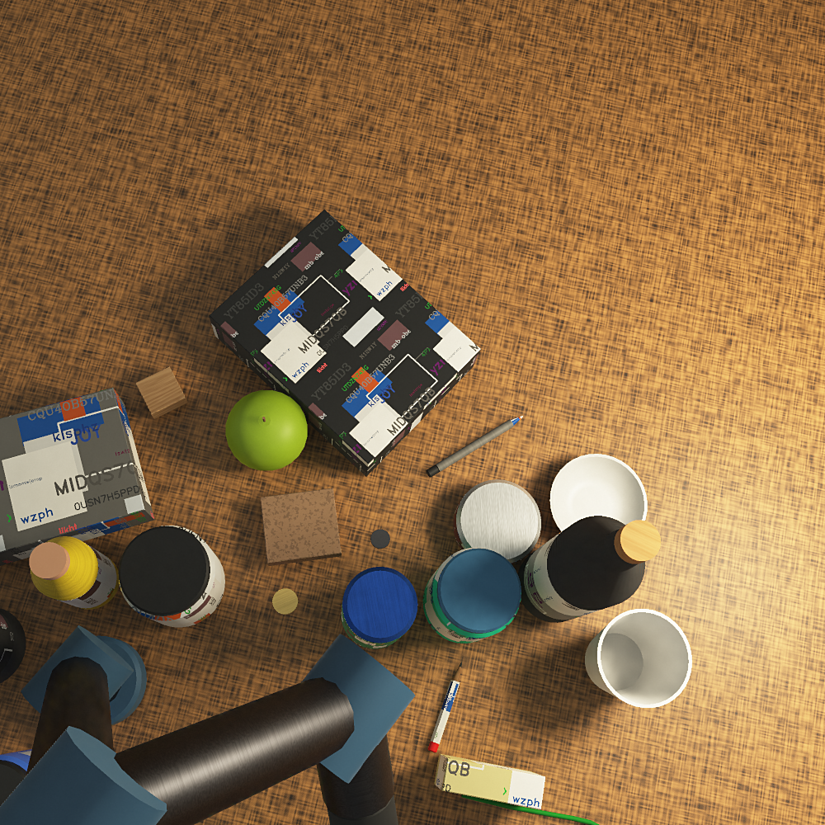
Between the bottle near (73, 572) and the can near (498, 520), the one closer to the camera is the bottle.
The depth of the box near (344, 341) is 1018 millimeters.
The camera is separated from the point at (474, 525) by 1004 millimeters.
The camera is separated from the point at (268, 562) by 989 millimeters.
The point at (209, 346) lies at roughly 1069 millimeters from the camera.
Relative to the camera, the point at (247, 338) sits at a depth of 1011 millimeters.
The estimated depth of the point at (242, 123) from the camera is 1141 millimeters.
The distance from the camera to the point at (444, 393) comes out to 1057 millimeters.
